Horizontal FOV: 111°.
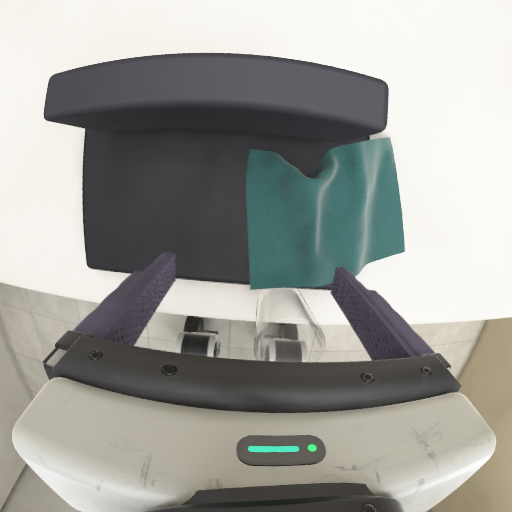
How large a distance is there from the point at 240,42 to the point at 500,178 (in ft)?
1.292

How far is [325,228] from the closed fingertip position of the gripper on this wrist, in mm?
91

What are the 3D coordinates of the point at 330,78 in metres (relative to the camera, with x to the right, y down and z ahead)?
(0.040, -0.096, 0.117)

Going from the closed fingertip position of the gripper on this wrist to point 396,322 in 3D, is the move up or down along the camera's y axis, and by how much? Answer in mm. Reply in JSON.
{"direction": "down", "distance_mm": 21}

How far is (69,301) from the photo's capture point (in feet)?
3.635

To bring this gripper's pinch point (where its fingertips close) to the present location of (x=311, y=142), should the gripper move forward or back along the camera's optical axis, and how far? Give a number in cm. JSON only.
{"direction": "forward", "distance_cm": 2.0}

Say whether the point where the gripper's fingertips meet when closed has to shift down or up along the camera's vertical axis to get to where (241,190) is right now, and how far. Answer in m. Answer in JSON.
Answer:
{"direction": "up", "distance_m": 0.076}

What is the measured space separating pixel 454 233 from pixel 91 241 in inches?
17.54

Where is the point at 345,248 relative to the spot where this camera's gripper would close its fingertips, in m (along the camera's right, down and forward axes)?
(0.092, -0.022, 0.051)

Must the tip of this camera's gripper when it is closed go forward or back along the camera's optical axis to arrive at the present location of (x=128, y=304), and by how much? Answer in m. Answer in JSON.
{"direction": "back", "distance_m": 0.090}

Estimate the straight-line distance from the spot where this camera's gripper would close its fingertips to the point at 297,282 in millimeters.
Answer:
76

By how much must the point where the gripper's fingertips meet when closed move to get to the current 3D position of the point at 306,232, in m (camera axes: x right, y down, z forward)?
(0.048, -0.036, 0.034)

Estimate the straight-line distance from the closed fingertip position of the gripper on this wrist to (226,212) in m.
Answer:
0.073

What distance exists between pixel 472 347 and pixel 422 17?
1.909 meters

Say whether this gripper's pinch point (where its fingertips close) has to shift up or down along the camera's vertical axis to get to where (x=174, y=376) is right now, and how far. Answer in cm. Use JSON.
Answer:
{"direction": "down", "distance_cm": 1.8}

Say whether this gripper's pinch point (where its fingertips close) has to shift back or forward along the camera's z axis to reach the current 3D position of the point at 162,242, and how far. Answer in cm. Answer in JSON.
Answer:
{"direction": "forward", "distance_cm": 4.6}

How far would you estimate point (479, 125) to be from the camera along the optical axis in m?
0.235

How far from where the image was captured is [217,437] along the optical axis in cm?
4.7

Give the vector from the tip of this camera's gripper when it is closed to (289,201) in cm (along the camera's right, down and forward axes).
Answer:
(3.1, -6.4, 2.8)

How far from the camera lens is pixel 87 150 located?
0.726ft
